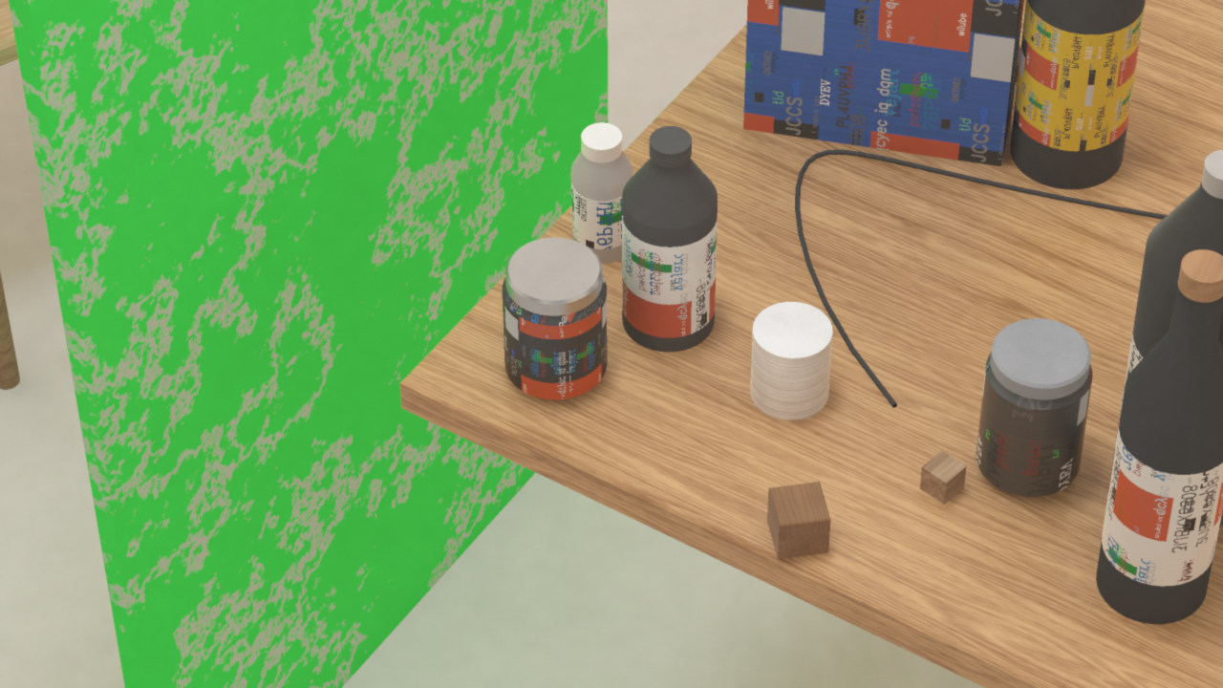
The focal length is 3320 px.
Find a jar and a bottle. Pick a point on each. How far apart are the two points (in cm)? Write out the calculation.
Jar: pixel (1034, 407), depth ≈ 227.3 cm
Bottle: pixel (669, 247), depth ≈ 237.1 cm
Gap in the image plane ≈ 27.2 cm
Depth gap = 237.1 - 227.3 = 9.8 cm
Distance = √(gap in the image plane² + depth gap²) = √(27.2² + 9.8²) = 28.9 cm
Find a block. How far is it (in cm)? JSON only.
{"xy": [943, 477], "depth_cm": 232.6}
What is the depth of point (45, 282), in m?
3.69
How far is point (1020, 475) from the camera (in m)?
2.32
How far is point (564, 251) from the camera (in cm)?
237.5
